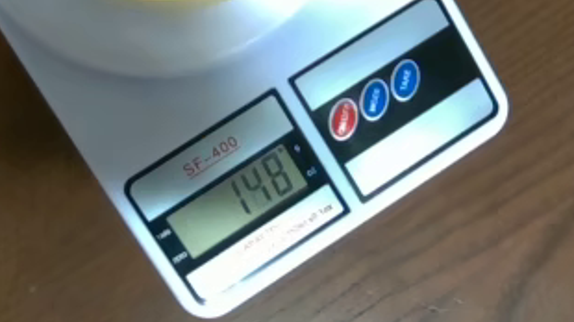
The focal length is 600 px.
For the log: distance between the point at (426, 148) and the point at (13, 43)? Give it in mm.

158mm.

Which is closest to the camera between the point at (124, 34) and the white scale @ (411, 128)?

The point at (124, 34).

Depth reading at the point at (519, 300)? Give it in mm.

250mm.

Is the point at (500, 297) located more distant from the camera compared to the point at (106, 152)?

Yep.

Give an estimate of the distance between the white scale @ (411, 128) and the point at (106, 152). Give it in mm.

115mm.

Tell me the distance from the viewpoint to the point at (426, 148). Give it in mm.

236mm.

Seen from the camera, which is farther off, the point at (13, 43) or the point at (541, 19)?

The point at (541, 19).

